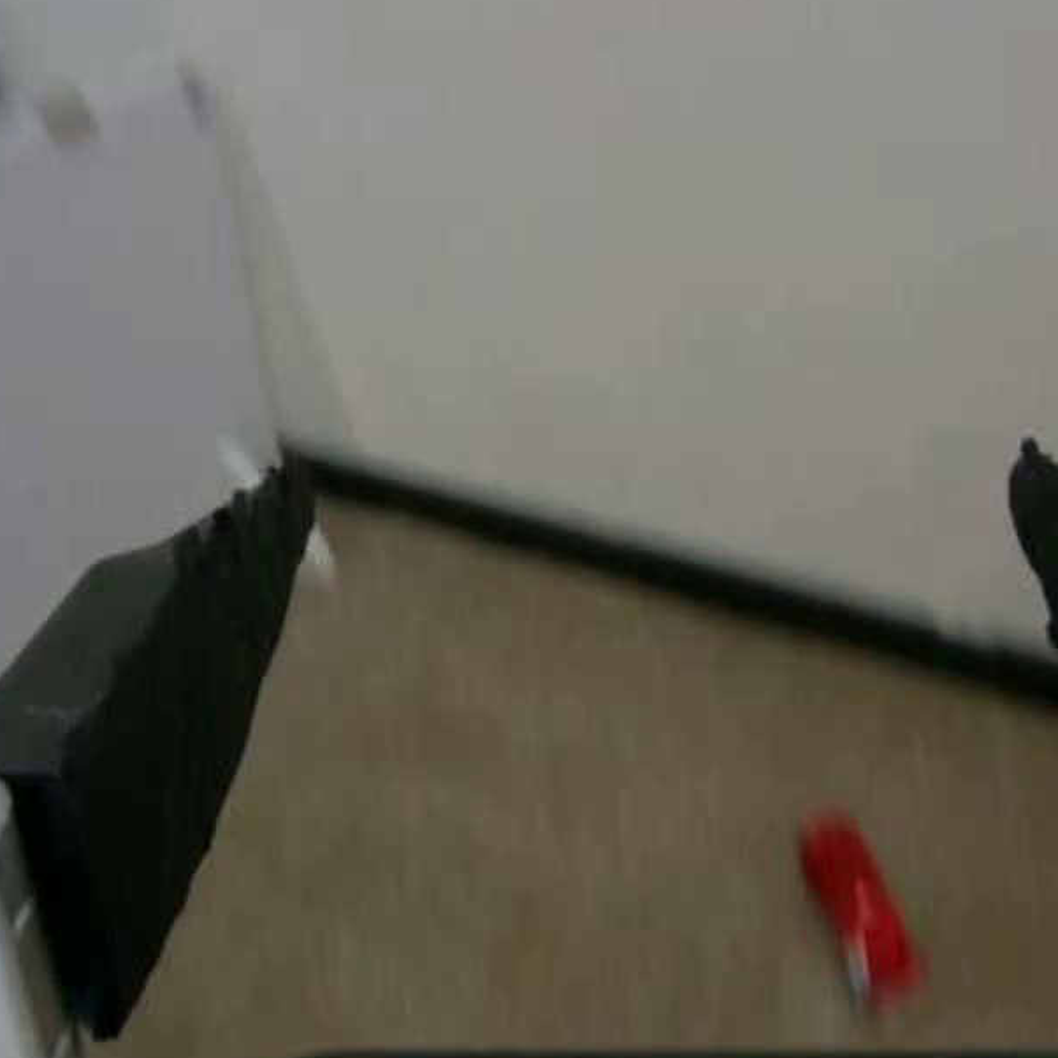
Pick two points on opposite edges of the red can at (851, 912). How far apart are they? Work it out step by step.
Actual size ≈ 5.5 cm
Edge pixels: (826, 924), (893, 894)
Apparent size = √((893 - 826)² + (924 - 894)²) = 73 px
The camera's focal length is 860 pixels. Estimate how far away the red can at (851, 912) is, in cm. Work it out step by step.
Depth = focal length × actual size / apparent size = 860 × 5.5 / 73 = 64.8 cm
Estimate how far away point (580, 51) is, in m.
0.730
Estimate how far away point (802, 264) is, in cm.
72.6
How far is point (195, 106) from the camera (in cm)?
86.4
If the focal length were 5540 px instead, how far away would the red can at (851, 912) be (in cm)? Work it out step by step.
Depth = focal length × actual size / apparent size = 5540 × 5.5 / 73 = 417.4 cm
